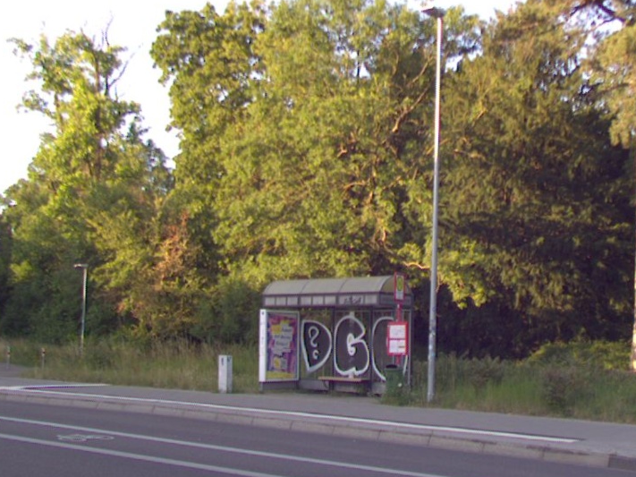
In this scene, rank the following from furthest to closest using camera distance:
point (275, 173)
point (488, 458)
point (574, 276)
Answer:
point (574, 276) > point (275, 173) > point (488, 458)

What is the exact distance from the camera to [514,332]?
146 feet

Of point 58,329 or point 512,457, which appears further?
point 58,329

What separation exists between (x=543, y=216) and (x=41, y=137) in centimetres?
3558

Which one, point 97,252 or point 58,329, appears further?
point 58,329

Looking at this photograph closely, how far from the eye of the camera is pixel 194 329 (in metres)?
38.8

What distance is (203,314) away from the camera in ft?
115

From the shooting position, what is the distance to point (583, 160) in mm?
45617

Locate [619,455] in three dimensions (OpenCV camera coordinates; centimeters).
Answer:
(406, 284, 1165)

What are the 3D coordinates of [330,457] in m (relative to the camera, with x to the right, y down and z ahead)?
(0.18, 2.89, 11.94)

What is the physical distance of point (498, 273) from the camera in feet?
152

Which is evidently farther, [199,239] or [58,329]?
[58,329]

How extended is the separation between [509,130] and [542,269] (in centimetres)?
795

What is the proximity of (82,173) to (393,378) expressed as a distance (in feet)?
131

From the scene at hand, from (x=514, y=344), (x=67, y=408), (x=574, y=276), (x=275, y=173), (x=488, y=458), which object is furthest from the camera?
(x=574, y=276)

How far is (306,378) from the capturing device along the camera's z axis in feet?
80.0

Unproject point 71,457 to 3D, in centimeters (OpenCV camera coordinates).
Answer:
(-314, 272, 1139)

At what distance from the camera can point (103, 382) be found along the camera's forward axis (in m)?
27.7

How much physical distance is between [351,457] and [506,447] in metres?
2.39

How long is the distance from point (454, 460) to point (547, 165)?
38.0 metres

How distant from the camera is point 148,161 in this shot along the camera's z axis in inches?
2604

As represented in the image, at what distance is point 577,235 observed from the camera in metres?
45.4

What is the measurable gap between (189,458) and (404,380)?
32.3 feet
